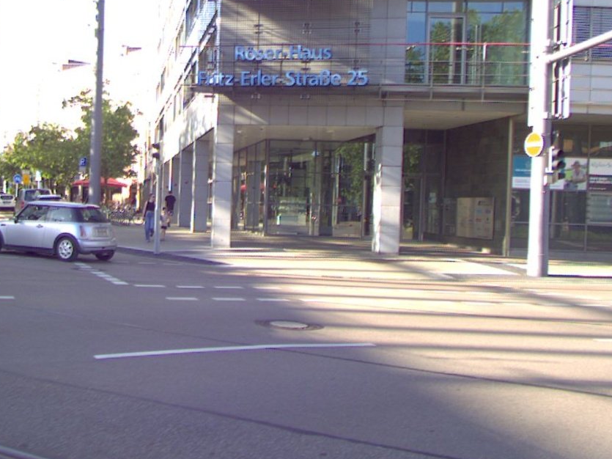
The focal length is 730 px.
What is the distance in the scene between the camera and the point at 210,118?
2509 cm

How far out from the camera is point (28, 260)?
1634 centimetres

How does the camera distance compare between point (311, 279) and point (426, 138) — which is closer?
point (311, 279)

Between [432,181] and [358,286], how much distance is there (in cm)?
1565

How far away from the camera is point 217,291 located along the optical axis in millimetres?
12147

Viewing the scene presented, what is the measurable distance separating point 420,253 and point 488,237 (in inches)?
134

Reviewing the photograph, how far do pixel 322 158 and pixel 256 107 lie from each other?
25.2 feet

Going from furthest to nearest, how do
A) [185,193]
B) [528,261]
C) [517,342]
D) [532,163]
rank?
[185,193] > [532,163] > [528,261] > [517,342]

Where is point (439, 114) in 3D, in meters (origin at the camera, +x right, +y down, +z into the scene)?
(4.30, -3.69, 25.62)

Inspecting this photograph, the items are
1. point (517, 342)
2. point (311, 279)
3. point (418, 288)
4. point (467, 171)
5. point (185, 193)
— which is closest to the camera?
point (517, 342)

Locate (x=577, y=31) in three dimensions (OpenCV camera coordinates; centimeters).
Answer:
(763, -553, 2288)

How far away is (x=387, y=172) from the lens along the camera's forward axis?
23571 mm

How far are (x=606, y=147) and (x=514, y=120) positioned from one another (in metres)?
3.01

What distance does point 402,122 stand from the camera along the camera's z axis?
23.5m

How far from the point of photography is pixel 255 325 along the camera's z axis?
8.50 meters

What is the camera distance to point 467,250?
25828 millimetres

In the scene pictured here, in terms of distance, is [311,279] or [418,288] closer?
[418,288]

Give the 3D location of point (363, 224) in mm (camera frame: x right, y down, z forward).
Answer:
(2110, -227, 29015)

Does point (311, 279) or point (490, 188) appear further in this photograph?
point (490, 188)

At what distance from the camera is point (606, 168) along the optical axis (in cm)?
2557

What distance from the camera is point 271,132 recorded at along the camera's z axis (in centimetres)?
2602

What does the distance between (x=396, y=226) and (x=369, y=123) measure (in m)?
3.19

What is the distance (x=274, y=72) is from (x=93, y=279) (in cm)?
1226
